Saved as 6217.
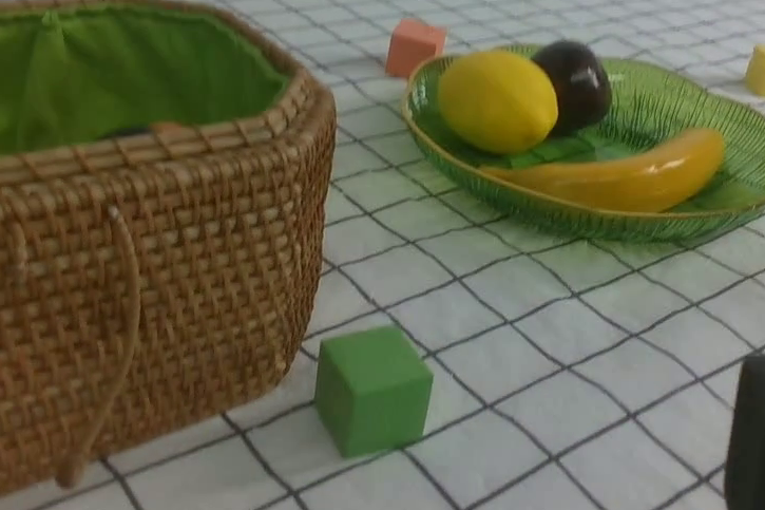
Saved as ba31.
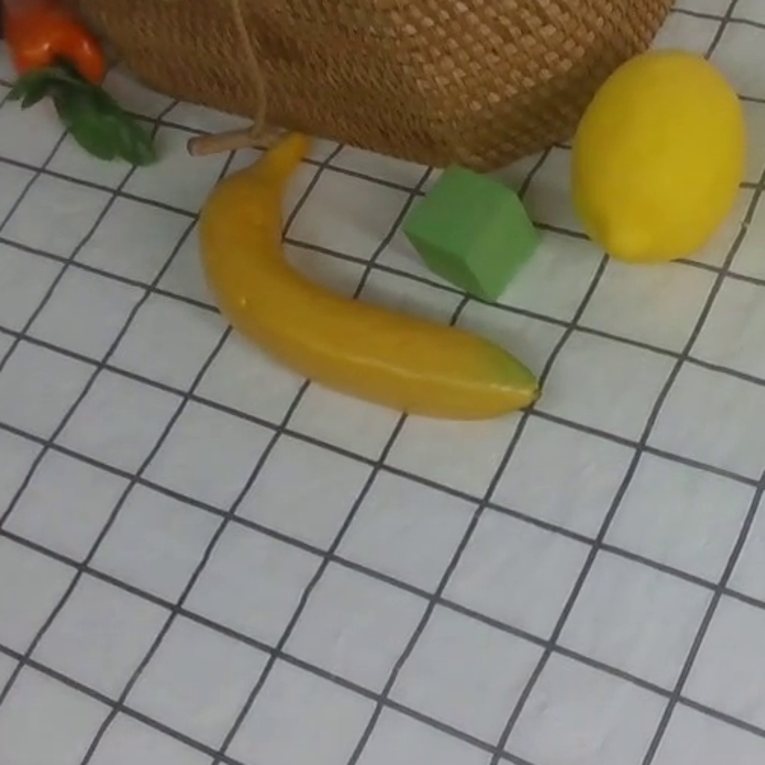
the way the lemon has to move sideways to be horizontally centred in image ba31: left.
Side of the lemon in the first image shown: right.
